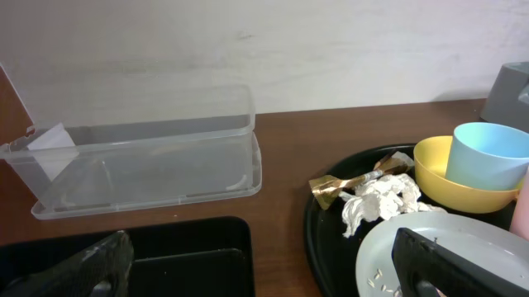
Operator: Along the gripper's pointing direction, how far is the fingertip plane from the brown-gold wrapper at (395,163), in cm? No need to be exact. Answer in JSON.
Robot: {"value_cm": 26}
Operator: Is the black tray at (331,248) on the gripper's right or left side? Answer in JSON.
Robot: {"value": "right"}
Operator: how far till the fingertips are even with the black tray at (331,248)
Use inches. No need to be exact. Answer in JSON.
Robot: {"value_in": 6}
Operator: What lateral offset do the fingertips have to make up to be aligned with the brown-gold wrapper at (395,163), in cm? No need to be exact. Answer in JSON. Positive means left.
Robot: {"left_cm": -18}
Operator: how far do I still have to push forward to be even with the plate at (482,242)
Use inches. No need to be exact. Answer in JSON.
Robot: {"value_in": 5}
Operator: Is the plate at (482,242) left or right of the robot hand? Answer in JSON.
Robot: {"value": "right"}
